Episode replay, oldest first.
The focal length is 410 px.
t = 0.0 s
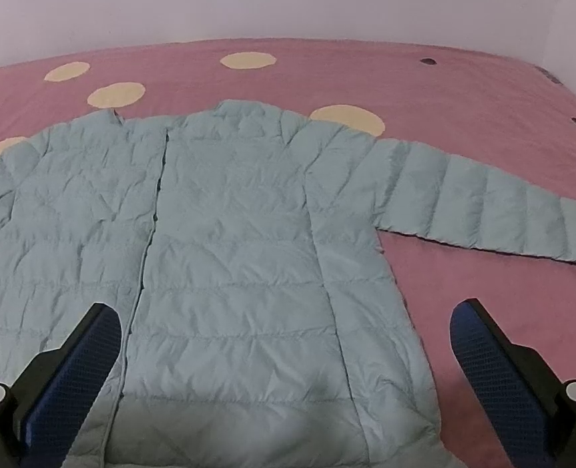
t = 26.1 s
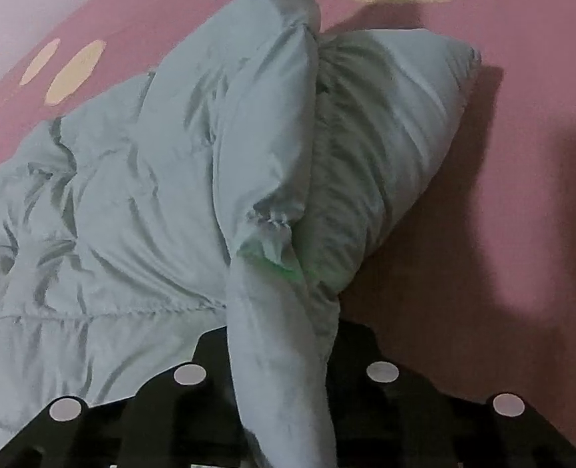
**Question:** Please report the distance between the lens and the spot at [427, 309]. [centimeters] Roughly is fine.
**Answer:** Depth: 13 centimetres.

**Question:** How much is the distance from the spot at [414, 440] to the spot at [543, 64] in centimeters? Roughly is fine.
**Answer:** About 17 centimetres, straight-line.

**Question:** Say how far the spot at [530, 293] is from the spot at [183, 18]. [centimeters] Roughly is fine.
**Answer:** About 35 centimetres, straight-line.

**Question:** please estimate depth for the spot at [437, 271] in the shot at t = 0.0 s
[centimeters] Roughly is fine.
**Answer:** About 37 centimetres.

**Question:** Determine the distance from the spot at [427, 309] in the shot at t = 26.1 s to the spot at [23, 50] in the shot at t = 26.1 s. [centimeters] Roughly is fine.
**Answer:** It's about 94 centimetres.

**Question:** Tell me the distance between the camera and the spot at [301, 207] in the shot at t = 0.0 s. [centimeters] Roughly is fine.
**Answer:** About 41 centimetres.

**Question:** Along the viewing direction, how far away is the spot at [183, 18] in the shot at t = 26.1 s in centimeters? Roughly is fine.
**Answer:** Roughly 33 centimetres.

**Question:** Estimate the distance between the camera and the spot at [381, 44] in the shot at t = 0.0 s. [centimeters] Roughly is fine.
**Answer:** Roughly 84 centimetres from the viewpoint.

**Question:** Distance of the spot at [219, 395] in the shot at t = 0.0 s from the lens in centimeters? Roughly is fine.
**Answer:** It's roughly 25 centimetres from the lens.

